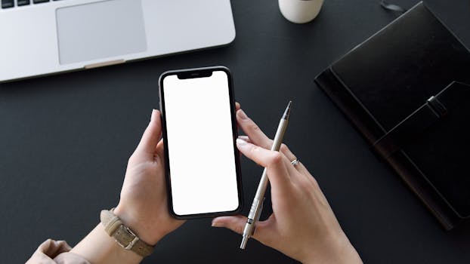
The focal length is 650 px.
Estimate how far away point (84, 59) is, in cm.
69.0
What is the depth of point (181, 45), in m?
0.690
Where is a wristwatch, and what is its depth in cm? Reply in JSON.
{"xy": [124, 234], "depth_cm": 63.1}
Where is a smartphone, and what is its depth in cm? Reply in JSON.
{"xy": [199, 142], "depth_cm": 64.6}
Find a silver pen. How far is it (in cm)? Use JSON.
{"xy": [264, 181], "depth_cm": 62.2}
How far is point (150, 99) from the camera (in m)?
0.699
